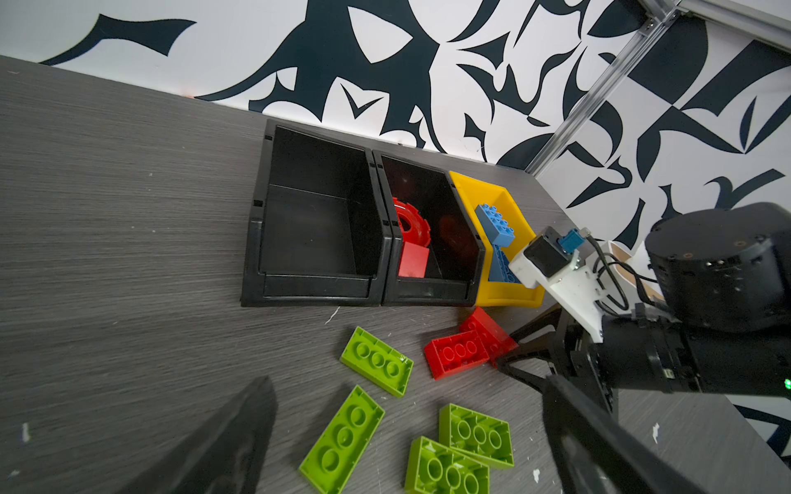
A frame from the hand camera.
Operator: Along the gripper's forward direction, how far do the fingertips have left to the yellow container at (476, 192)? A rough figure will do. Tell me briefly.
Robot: About 36 centimetres along the axis.
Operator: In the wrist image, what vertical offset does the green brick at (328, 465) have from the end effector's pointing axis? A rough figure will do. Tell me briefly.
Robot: Roughly 14 centimetres down.
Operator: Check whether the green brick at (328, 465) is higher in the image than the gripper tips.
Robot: No.
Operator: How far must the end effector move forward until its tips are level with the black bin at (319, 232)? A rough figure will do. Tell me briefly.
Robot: Approximately 24 centimetres.
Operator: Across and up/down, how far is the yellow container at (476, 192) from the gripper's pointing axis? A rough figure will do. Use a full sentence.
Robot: It's 12 centimetres right and 5 centimetres down in the gripper's frame.
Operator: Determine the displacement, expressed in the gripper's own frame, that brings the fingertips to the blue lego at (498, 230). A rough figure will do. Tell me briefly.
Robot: Go 13 centimetres right, 8 centimetres down and 28 centimetres forward.
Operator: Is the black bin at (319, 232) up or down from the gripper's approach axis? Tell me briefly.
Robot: The gripper should go down.
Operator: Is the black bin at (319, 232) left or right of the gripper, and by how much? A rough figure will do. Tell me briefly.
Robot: Just about 10 centimetres left.
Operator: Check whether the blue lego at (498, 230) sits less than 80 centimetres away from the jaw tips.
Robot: Yes
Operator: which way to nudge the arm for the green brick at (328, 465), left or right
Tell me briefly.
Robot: Left, I think.
